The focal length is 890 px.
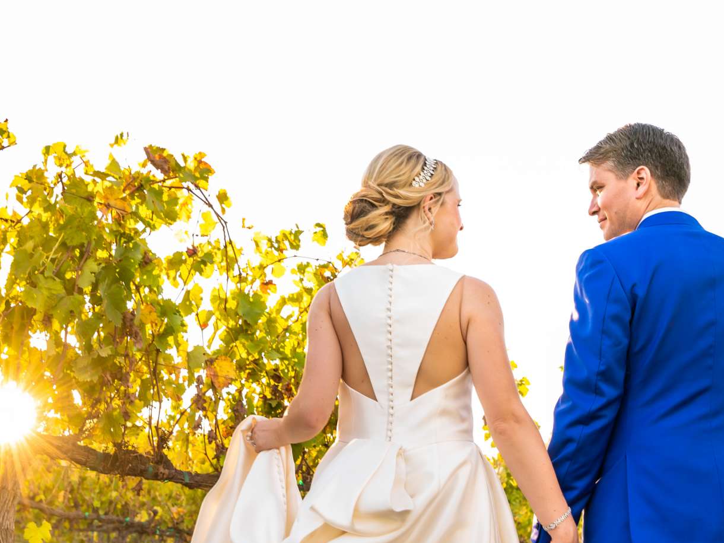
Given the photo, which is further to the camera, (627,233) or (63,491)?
(63,491)

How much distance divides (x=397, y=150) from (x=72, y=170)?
1901 mm

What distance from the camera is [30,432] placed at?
389cm

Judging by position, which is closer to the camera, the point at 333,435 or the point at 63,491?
the point at 333,435

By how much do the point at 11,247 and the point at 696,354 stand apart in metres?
2.92

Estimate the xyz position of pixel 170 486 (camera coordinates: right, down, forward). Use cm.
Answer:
(-269, 301, 1232)

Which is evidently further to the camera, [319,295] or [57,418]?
[57,418]

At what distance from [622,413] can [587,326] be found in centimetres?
24

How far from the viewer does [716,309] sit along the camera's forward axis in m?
2.21

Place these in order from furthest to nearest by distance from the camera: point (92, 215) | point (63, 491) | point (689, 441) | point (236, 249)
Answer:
point (63, 491), point (236, 249), point (92, 215), point (689, 441)

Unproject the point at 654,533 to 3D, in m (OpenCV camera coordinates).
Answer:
(0.67, 0.60, 2.07)

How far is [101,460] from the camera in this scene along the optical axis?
4117mm

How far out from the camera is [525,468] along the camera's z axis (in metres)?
2.28

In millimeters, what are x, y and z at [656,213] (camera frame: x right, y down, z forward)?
(784, -156, 2413)

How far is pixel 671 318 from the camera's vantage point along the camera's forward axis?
7.23 ft

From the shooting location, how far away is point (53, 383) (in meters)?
3.95

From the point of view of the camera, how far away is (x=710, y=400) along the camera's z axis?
2177 mm

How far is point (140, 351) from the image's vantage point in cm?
404

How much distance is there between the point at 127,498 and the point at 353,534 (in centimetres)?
1233

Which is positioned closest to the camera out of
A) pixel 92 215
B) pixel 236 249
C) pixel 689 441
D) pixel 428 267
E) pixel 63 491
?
pixel 689 441

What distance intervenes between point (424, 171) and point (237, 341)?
7.50 feet

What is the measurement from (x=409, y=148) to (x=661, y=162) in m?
0.71

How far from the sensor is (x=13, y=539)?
13.3 ft
